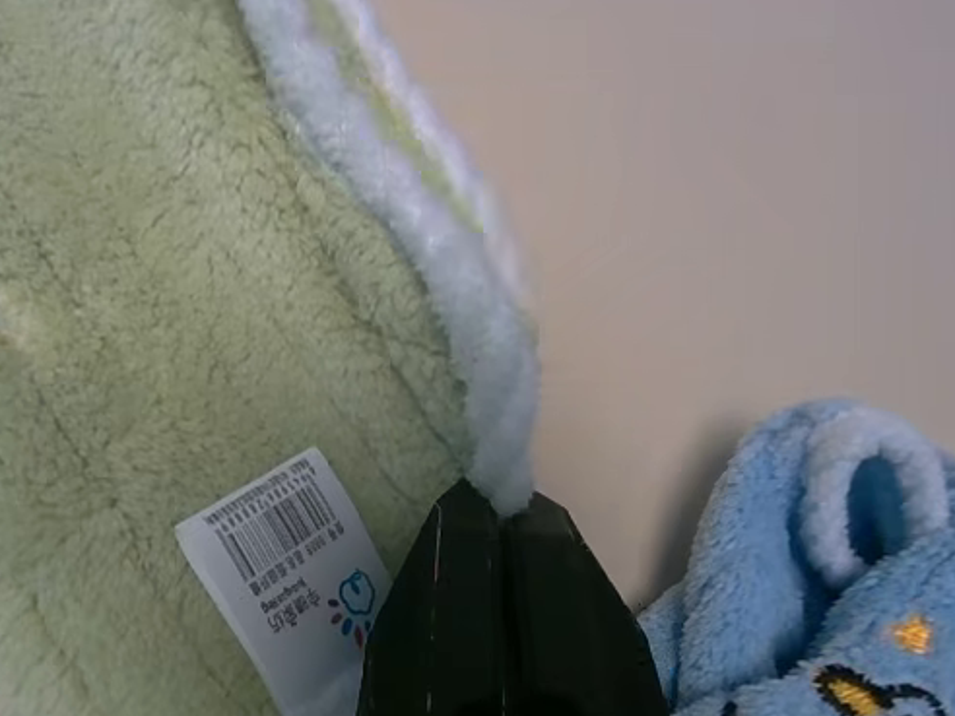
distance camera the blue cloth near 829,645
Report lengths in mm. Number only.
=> 122
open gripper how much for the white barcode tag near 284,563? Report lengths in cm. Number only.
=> 2.6
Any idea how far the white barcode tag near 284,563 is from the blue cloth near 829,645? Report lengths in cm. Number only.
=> 8.9
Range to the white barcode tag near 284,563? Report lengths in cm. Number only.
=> 12.5
